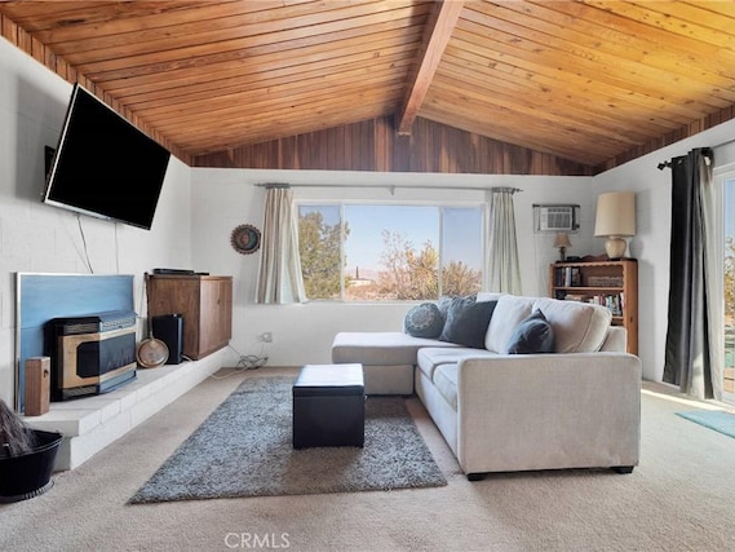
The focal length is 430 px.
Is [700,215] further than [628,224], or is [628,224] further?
[628,224]

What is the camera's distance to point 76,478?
220 centimetres

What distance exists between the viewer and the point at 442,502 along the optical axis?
1.90m

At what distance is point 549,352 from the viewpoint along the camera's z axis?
7.60 feet

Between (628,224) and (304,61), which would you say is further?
(628,224)

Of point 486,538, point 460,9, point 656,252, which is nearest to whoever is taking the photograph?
point 486,538

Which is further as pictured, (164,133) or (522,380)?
(164,133)

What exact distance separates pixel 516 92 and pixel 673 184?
1623mm

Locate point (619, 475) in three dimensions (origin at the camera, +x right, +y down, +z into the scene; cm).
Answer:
(128, 101, 213)

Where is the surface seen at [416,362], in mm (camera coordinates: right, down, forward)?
(399, 696, 3447)

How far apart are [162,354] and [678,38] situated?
4.34 metres

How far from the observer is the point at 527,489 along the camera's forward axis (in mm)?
2007

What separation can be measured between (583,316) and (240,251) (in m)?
3.72

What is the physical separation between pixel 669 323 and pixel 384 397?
258cm

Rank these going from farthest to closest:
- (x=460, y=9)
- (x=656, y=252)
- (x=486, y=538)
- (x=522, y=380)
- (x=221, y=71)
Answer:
(x=656, y=252) → (x=221, y=71) → (x=460, y=9) → (x=522, y=380) → (x=486, y=538)

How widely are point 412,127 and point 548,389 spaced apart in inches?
145

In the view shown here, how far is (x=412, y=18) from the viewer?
3.02m

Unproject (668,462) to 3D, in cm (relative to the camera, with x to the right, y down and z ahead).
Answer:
(164, 101, 228)

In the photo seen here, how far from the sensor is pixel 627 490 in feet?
6.47

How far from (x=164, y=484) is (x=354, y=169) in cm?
368

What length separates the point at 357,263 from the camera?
503 cm

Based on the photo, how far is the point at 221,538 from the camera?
168 cm

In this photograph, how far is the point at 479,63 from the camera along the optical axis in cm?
354
